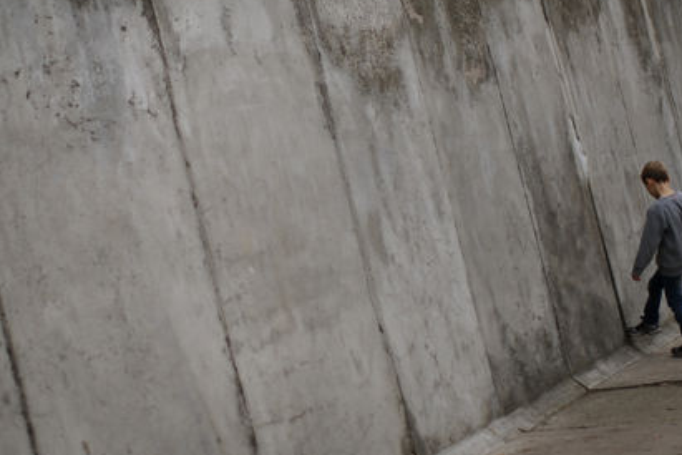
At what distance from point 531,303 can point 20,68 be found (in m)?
4.27

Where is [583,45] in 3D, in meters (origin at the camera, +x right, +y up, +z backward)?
(2.03, 1.53, -9.82)

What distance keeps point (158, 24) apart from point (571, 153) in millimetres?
4366

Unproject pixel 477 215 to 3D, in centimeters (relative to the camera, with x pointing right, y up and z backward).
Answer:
(90, 9, -775)

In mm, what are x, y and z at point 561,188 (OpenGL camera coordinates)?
(1653, 299, -8832)

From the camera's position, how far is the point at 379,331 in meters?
6.62

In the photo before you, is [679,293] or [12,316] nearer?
[12,316]

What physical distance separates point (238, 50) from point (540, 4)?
13.1ft

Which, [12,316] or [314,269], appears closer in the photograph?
[12,316]

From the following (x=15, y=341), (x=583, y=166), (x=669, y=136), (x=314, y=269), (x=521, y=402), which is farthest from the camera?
(x=669, y=136)

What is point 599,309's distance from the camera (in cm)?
900

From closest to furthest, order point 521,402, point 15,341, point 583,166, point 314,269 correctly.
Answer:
point 15,341 < point 314,269 < point 521,402 < point 583,166

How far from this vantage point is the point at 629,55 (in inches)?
416

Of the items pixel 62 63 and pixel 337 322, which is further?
pixel 337 322

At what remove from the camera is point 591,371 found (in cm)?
862

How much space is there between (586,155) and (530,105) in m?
0.85

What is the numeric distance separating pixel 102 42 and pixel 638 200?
5905mm

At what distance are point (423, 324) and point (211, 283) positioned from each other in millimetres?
1741

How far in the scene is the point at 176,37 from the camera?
5.79 meters

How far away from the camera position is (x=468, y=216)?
7661 mm

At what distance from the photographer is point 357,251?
6.61 m

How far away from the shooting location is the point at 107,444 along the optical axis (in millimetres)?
5028

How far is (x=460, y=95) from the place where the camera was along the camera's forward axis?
26.1 ft
